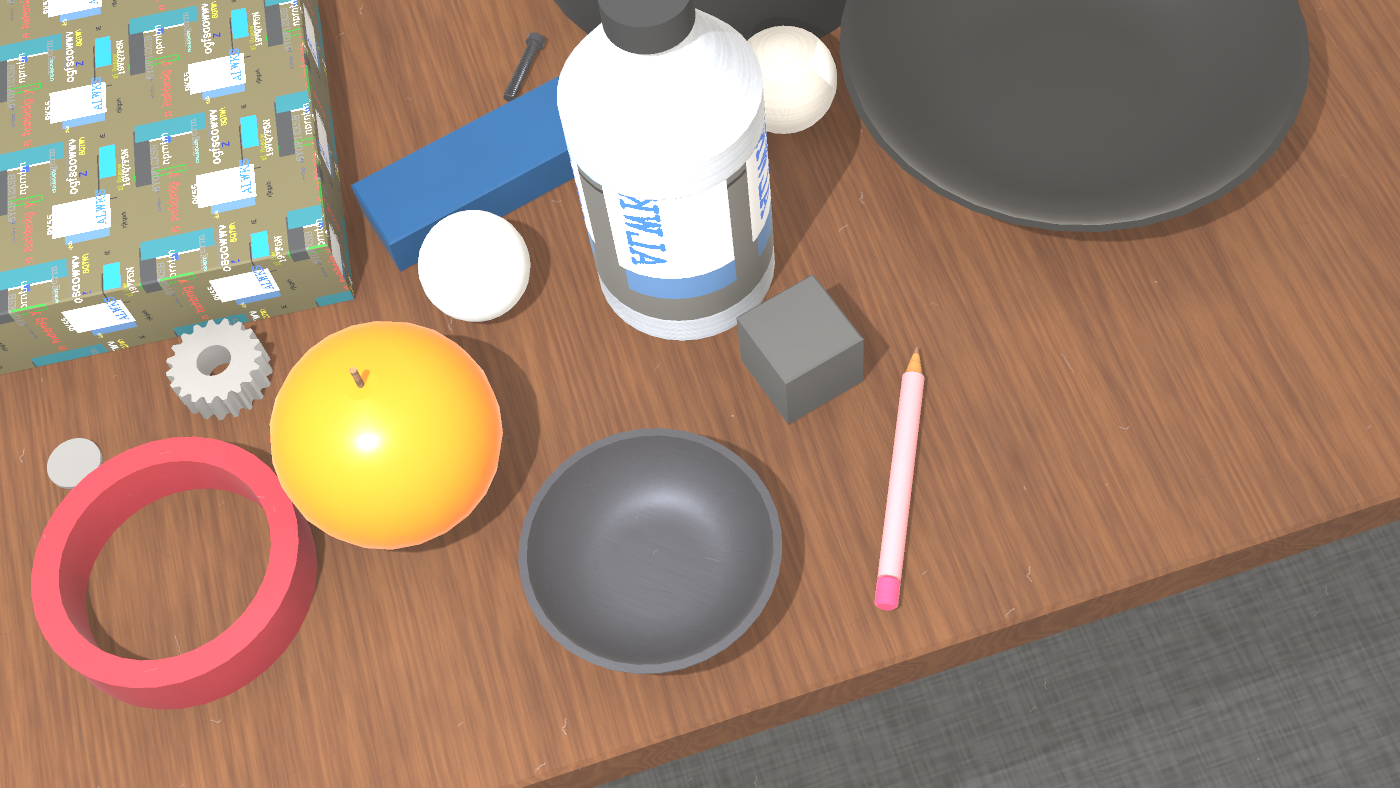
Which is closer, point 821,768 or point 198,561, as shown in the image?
point 198,561

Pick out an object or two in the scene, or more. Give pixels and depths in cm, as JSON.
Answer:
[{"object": "block", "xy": [801, 348], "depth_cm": 60.3}, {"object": "bowl", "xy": [1077, 100], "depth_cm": 68.1}]

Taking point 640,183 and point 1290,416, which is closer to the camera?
point 640,183

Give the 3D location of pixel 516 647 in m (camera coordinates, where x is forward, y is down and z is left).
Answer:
(0.593, 0.090, 0.065)

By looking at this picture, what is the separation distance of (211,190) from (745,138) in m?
0.223

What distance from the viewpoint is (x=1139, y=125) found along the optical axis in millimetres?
673

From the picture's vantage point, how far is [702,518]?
0.606m

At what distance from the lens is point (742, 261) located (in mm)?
615

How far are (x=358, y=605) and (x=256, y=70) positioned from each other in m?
0.225

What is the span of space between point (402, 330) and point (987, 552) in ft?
0.722

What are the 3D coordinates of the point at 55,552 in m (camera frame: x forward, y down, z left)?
(0.597, 0.056, 0.229)

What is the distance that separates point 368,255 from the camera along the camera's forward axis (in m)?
0.677

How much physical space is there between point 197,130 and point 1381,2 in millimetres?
487

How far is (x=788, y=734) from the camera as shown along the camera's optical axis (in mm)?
1531

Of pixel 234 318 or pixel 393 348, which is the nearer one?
pixel 393 348

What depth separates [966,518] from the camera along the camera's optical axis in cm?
60.3

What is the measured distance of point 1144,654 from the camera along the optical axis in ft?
5.055

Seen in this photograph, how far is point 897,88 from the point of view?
679mm
